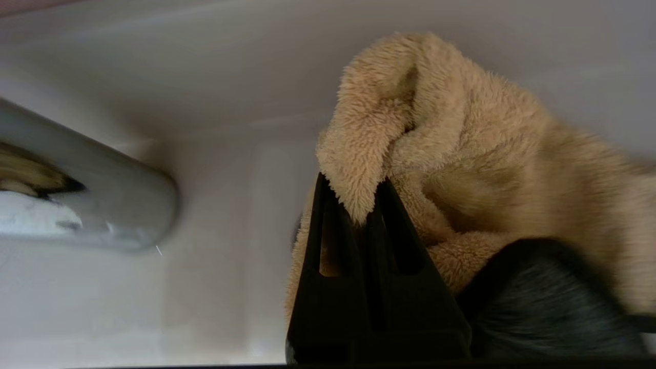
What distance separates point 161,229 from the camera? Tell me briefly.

The z-distance from the camera to point 161,229 is 28.6 cm.

